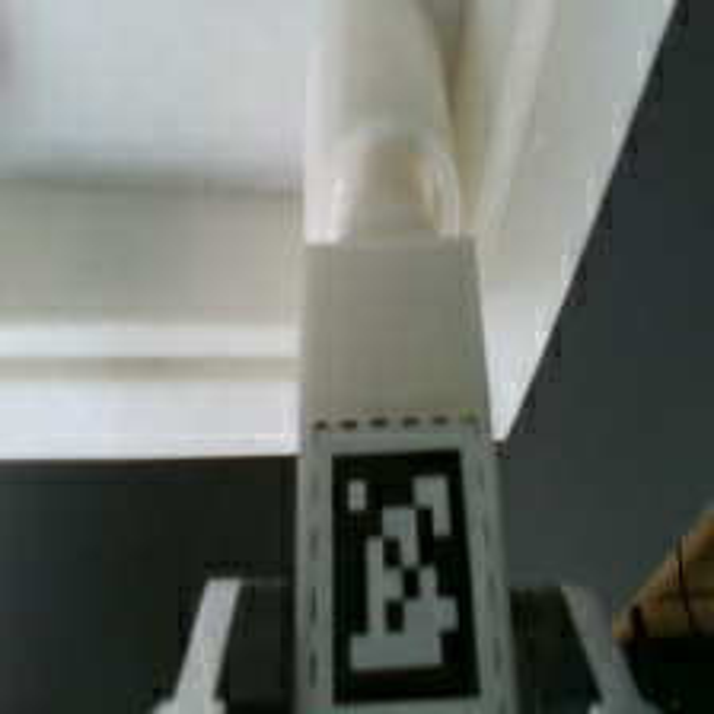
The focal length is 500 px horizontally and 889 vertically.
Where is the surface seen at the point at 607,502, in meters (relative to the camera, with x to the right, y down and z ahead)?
(0.114, 0.040, 0.236)

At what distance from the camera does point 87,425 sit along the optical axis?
0.128 meters

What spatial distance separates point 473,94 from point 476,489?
57 millimetres

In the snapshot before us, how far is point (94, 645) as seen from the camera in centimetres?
26.6

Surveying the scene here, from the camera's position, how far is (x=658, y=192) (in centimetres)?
14.8

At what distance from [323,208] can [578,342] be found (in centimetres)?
11.6

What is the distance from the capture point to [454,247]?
0.256 ft

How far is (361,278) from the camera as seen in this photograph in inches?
3.00

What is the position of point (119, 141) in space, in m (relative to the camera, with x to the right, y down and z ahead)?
(-0.059, -0.029, 0.122)

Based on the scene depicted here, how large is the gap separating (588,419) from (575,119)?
0.398ft

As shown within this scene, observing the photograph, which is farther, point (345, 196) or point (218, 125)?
point (218, 125)

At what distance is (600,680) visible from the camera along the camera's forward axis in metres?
0.072

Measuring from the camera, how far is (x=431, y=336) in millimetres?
75

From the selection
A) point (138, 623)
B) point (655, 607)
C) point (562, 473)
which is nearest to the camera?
point (562, 473)

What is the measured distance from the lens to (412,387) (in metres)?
0.073

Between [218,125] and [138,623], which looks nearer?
[218,125]

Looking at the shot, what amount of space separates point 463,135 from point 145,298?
0.253 ft

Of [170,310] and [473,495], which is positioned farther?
[170,310]

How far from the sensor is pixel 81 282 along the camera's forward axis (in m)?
0.119

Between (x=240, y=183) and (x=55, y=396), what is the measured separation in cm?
5.3

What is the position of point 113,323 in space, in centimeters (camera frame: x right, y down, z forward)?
(-5.7, -0.4, 11.6)

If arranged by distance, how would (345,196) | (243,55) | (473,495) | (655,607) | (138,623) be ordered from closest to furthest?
1. (473,495)
2. (345,196)
3. (243,55)
4. (138,623)
5. (655,607)
